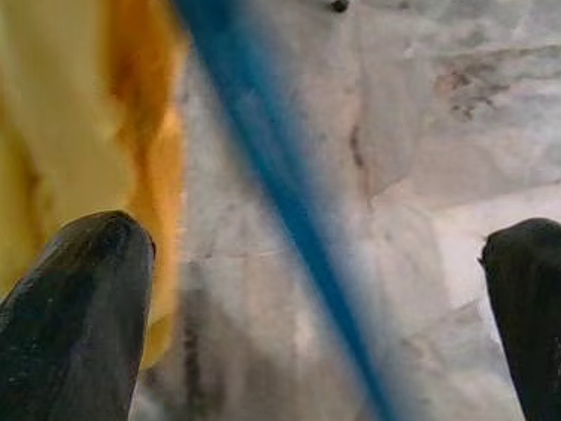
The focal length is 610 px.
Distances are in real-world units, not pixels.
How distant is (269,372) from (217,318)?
0.107m

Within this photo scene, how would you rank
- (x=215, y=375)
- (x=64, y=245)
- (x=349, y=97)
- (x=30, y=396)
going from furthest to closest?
(x=349, y=97), (x=215, y=375), (x=64, y=245), (x=30, y=396)

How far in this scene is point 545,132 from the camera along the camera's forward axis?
4.019 feet

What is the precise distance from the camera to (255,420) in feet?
2.763

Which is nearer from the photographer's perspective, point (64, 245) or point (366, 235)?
point (64, 245)

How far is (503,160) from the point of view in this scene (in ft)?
3.793

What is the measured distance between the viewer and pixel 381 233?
100.1 centimetres

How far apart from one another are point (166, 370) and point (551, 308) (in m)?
0.801

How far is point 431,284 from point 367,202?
0.172m

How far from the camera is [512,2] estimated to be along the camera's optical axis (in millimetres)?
1336

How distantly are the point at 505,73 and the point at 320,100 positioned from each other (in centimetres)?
43.9

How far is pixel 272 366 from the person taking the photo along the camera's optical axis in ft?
2.850

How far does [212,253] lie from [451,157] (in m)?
0.489

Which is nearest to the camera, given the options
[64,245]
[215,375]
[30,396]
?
[30,396]

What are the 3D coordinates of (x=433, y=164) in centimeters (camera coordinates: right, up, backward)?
(27.3, 8.1, -109.2)

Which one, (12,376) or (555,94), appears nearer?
(12,376)

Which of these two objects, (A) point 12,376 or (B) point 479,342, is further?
(B) point 479,342

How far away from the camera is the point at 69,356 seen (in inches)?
2.51

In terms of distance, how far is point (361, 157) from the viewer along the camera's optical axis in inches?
41.16

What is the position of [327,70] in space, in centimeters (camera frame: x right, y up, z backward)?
(8.3, 24.7, -109.7)

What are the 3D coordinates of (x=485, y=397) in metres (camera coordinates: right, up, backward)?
(0.325, -0.298, -0.949)

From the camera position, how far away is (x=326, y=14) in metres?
1.146

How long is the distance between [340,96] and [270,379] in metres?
0.507
